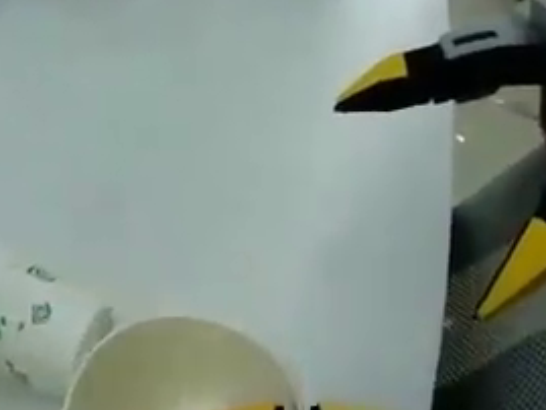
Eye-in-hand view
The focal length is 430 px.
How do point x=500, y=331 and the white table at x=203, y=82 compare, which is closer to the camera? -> point x=500, y=331
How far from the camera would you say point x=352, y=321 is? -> about 25cm
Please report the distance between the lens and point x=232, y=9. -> about 50cm
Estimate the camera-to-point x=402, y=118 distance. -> about 38cm
